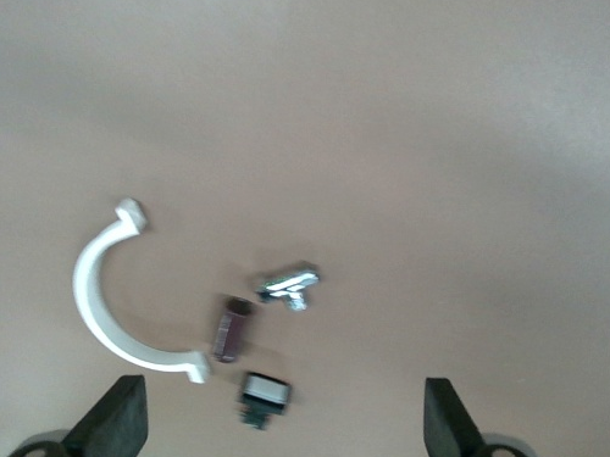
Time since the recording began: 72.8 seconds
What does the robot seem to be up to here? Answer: It seems to be getting ready to pick up or sort the small parts, though nothing is in its grip yet.
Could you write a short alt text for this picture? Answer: A white curved piece and a few small parts lie on a plain beige-grey surface between two dark gripper fingers.
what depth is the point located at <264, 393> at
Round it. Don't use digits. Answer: Forty-nine centimetres
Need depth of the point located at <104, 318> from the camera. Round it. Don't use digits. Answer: Forty-nine centimetres
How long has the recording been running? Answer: The recording has been running for 72.8 seconds.
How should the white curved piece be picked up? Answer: Grip it gently across its narrow band so that it isn't bent or squeezed out of shape.
